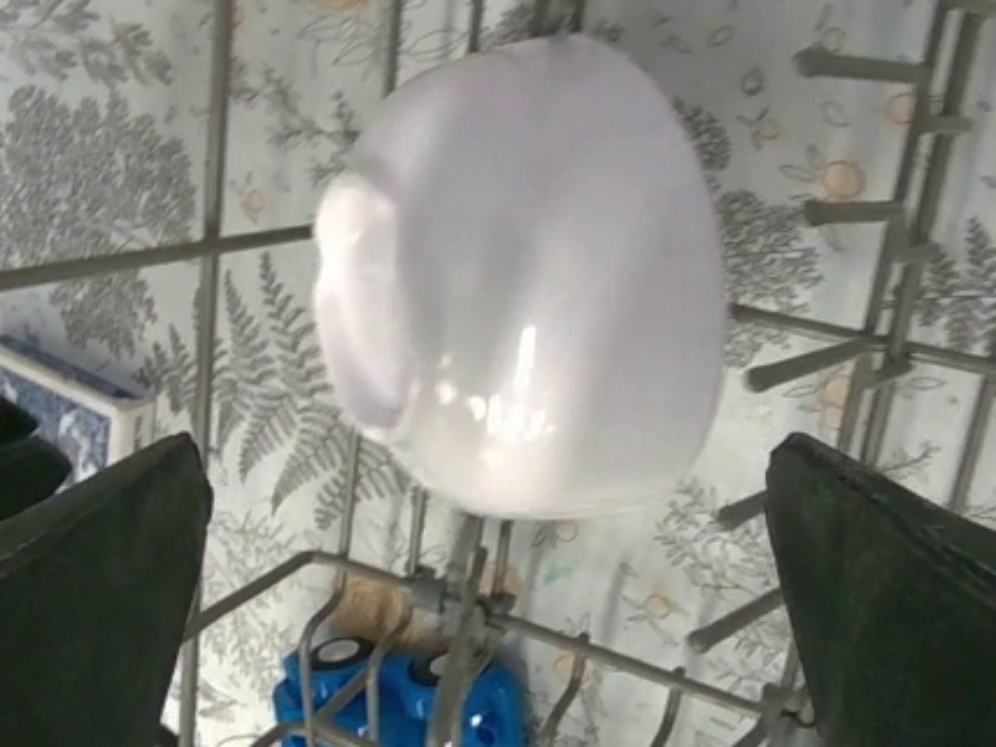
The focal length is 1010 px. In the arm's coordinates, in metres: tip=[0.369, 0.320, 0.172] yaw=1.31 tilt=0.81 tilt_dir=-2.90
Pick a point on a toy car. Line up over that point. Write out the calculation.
Toy car: at (401, 717)
Going straight down, the gripper lands at: (593, 389)
Gap right in the image ≈ -0.109 m
Gap up in the image ≈ -0.153 m
Image right, in the arm's axes = (cos(yaw), sin(yaw)) = (cos(1.31), sin(1.31)) = (0.258, 0.966)
Image up, in the arm's axes = (-sin(yaw), cos(yaw)) = (-0.966, 0.258)
Move = gap right × image right + gap up × image up = -0.109 × (0.258, 0.966) + (-0.153) × (-0.966, 0.258) = (0.120, -0.145) m
Goal = tip + move = (0.369, 0.320) + (0.120, -0.145) = (0.489, 0.175) m
Distance to move = √(0.120² + (-0.145)²) = 0.188 m
Lined up before the move (within 0.02 m)? 0.188 ≥ 0.02, so no
